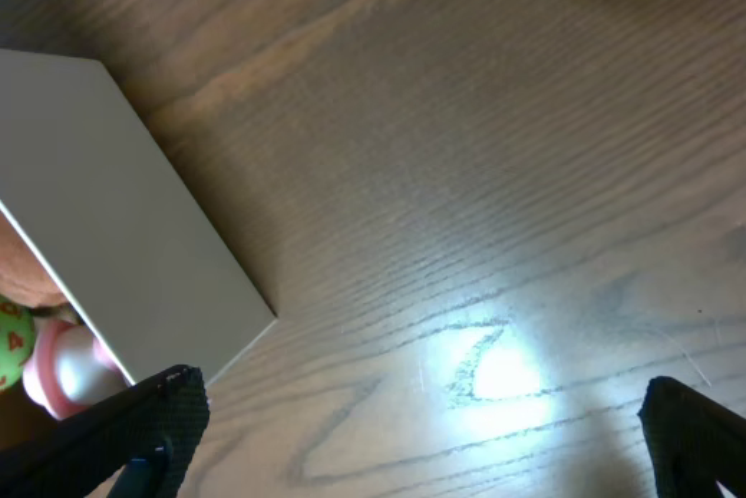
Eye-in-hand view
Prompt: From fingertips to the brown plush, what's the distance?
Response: Approximately 9.2 inches.

